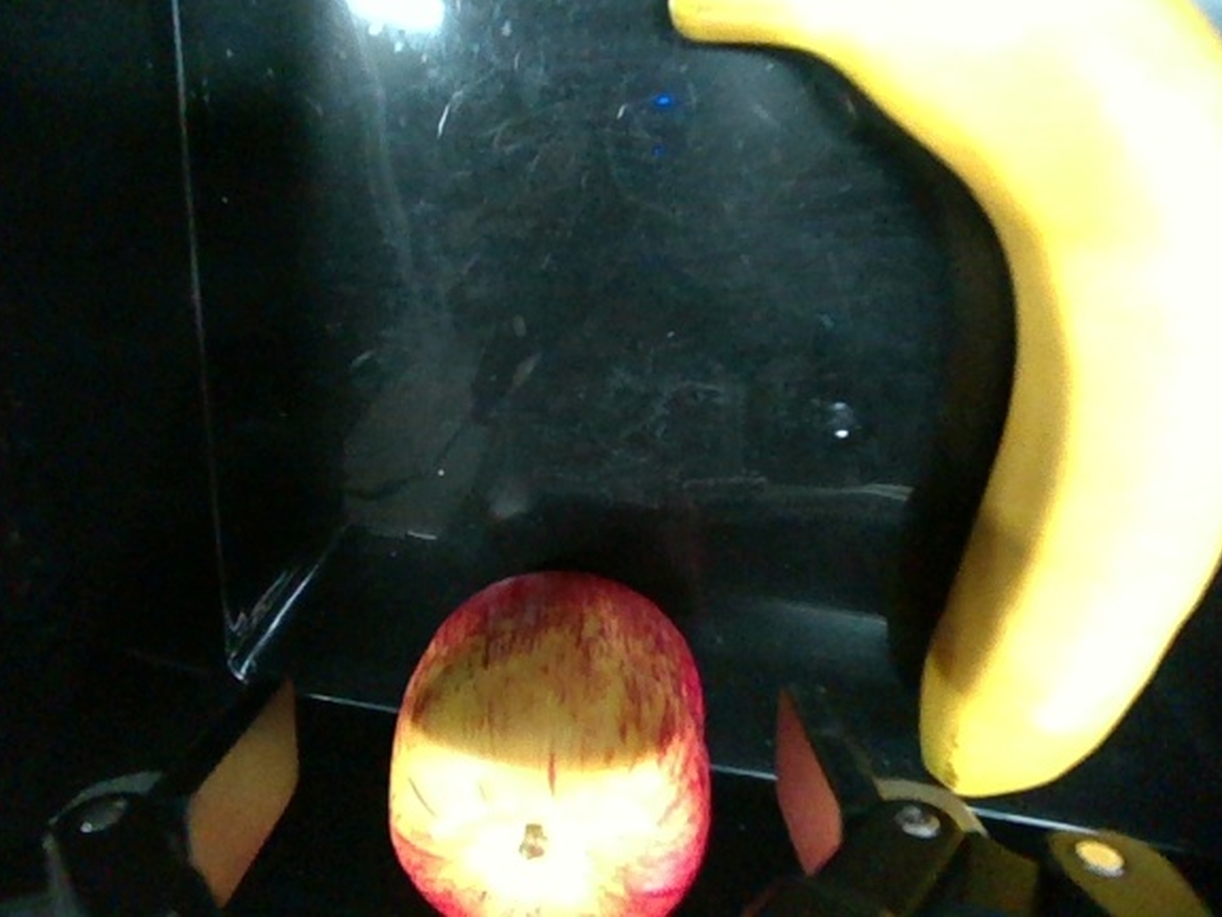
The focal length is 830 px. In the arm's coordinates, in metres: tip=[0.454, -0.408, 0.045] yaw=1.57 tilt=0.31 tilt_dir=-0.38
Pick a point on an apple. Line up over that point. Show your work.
Apple: pixel (550, 756)
Going straight down, the gripper lands at: (536, 727)
Error right in the picture ~ 0.005 m
Error up in the picture ~ 0.006 m, ignoring height (the point only appears below the landing spot because of the viewpoint)
Picture right, in the arm's axes = (cos(yaw), sin(yaw)) = (cos(1.57), sin(1.57)) = (0.001, 1.000)
Picture up, in the arm's axes = (-sin(yaw), cos(yaw)) = (-1.000, 0.001)
Move = error right * picture right + error up * picture up = 0.005 * (0.001, 1.000) + 0.006 * (-1.000, 0.001) = (-0.006, 0.005) m
Target = tip + move = (0.454, -0.408) + (-0.006, 0.005) = (0.448, -0.403) m
Length of the move = sqrt((-0.006)**2 + 0.005**2) = 0.008 m
Already lined up (within 0.02 m)? 0.008 < 0.02, so yes
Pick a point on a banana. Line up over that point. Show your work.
Banana: pixel (1070, 83)
Going straight down, the gripper lands at: (536, 727)
Error right in the picture ~ 0.084 m
Error up in the picture ~ 0.118 m
Picture right, in the arm's axes = (cos(yaw), sin(yaw)) = (cos(1.57), sin(1.57)) = (0.001, 1.000)
Picture up, in the arm's axes = (-sin(yaw), cos(yaw)) = (-1.000, 0.001)
Move = error right * picture right + error up * picture up = 0.084 * (0.001, 1.000) + 0.118 * (-1.000, 0.001) = (-0.118, 0.084) m
Target = tip + move = (0.454, -0.408) + (-0.118, 0.084) = (0.336, -0.324) m
Length of the move = sqrt((-0.118)**2 + 0.084**2) = 0.145 m
Already lined up (within 0.02 m)? 0.145 >= 0.02, so no
